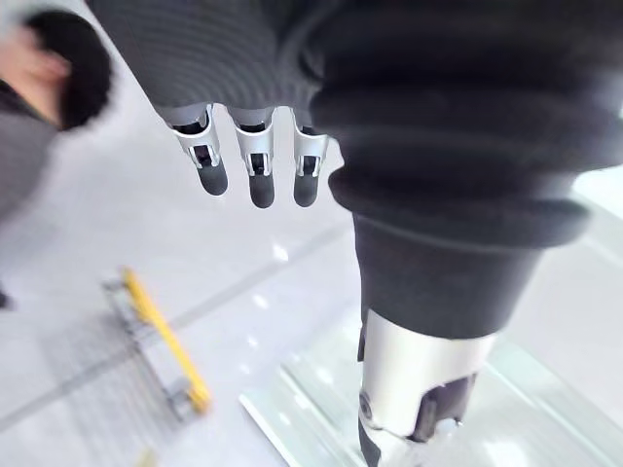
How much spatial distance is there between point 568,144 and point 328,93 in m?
0.080

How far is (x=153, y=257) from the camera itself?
0.662m

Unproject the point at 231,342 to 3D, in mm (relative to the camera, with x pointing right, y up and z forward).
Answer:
(-168, -191, 564)

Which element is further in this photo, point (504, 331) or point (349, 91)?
point (504, 331)

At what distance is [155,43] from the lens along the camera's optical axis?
0.300 feet

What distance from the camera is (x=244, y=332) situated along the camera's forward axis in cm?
58.4

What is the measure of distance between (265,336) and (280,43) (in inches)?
22.11

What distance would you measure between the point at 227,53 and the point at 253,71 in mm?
11

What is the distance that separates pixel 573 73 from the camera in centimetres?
8.6

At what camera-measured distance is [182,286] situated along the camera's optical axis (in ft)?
2.057

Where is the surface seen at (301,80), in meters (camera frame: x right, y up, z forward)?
(-0.006, 0.057, 0.104)

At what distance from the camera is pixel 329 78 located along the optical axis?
9.6cm

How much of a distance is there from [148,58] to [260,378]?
0.530 m

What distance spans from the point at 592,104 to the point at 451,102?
1.68 inches

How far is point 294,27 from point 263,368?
55.1cm

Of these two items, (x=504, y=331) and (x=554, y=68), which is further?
(x=504, y=331)

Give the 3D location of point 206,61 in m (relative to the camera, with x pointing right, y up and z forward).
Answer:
(-0.038, 0.061, 0.099)

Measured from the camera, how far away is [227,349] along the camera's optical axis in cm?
55.3

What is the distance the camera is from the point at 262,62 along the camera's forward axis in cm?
9.9

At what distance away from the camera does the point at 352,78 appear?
0.093 m
